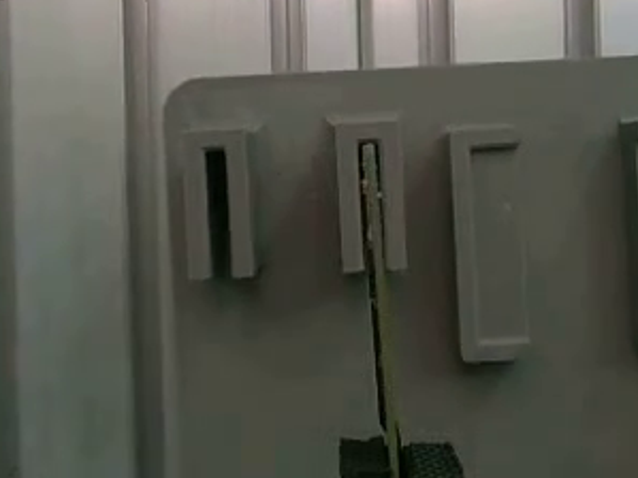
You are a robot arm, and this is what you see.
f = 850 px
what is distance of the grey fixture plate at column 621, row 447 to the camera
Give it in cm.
22.6 cm.
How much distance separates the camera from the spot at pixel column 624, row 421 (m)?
0.225 m.
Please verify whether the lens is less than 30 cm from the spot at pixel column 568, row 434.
Yes.
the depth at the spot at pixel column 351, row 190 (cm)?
20.5 cm.
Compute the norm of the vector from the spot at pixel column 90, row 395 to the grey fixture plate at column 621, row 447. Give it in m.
0.142 m.
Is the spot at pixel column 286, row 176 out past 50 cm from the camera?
No.
